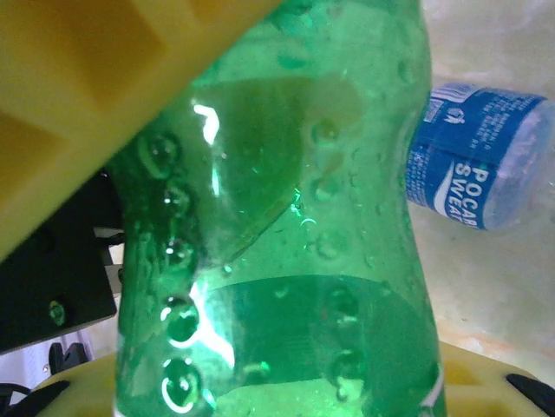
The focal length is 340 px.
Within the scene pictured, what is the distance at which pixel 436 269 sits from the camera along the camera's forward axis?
0.19 m

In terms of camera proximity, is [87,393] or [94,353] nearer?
[87,393]

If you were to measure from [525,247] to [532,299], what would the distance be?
2.5 centimetres

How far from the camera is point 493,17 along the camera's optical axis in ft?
0.73

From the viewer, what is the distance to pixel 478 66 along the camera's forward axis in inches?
8.54

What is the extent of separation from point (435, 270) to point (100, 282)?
17.0 cm

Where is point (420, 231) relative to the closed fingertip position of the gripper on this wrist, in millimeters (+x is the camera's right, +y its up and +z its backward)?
(82, 23, -108)

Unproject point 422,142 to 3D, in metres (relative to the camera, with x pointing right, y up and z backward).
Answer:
(0.065, 0.030, -0.153)

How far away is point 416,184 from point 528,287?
0.237ft

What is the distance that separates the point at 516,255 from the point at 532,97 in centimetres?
7.7

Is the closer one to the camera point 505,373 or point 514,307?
point 505,373

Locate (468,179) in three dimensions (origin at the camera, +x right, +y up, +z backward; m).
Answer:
(0.078, 0.012, -0.139)

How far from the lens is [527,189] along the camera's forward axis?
137 mm

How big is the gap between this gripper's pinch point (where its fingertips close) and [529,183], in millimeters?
117

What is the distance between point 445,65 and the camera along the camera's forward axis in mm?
232

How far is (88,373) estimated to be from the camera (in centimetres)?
6.7

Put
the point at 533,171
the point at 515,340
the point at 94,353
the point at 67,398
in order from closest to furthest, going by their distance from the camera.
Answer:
the point at 67,398
the point at 533,171
the point at 515,340
the point at 94,353

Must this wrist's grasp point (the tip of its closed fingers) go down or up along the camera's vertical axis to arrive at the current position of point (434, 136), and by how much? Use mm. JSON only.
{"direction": "up", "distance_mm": 68}

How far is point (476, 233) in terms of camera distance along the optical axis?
0.18 meters

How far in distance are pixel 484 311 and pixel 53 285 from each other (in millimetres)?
181

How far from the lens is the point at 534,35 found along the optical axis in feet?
0.66

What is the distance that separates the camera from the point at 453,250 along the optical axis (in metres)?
0.18

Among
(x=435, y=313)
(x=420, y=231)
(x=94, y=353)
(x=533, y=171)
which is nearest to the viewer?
(x=533, y=171)

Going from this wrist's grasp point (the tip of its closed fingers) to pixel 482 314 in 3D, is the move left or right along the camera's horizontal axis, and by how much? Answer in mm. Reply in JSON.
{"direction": "right", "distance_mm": 99}

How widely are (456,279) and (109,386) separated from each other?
0.17 meters

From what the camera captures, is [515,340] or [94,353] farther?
[94,353]

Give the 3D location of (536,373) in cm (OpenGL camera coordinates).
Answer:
(11.2, -7.2, -14.7)
